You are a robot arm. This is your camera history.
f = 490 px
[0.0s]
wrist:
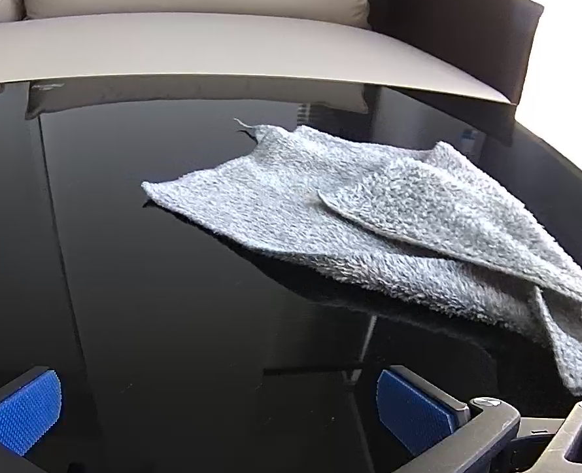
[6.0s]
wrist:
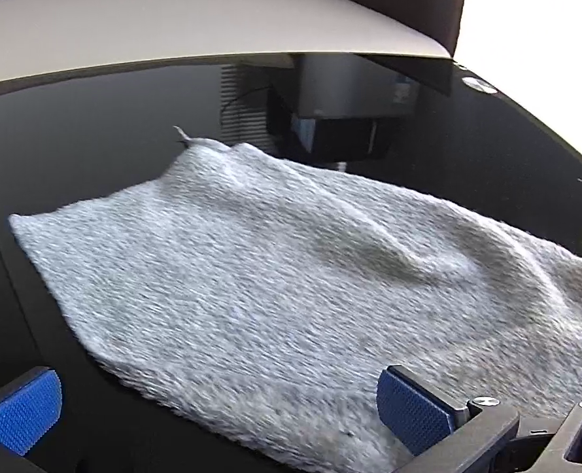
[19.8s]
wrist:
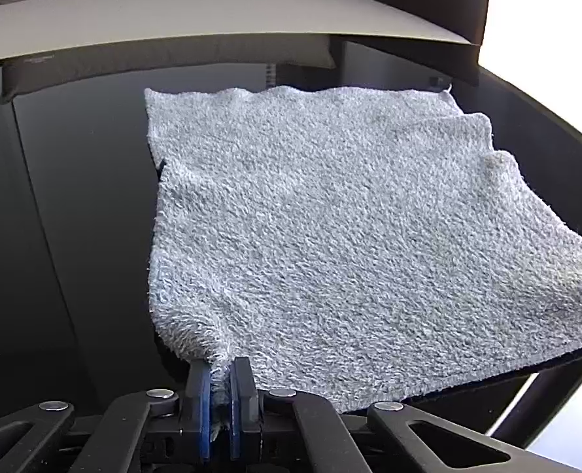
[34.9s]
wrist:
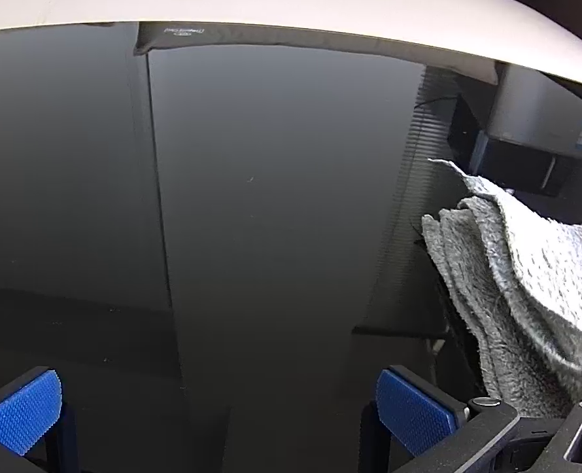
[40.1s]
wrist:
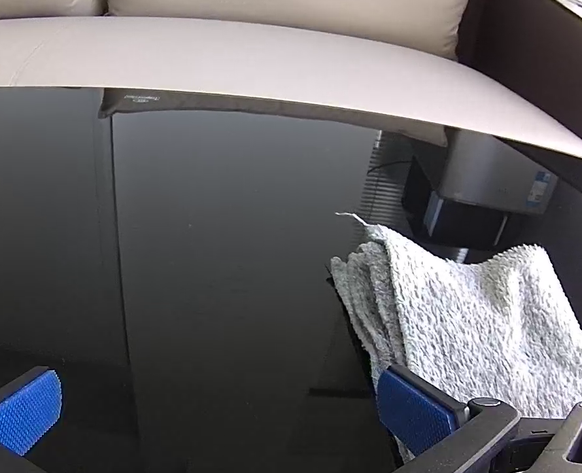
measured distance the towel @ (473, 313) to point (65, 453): 0.191m
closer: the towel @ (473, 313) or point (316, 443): point (316, 443)
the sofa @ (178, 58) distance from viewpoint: 0.704m
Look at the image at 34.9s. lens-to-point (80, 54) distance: 0.371m
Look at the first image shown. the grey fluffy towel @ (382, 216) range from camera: 0.296m
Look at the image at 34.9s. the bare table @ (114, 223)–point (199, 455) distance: 0.120m
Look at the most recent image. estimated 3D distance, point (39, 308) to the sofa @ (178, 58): 0.579m
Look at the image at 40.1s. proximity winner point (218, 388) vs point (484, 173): point (218, 388)
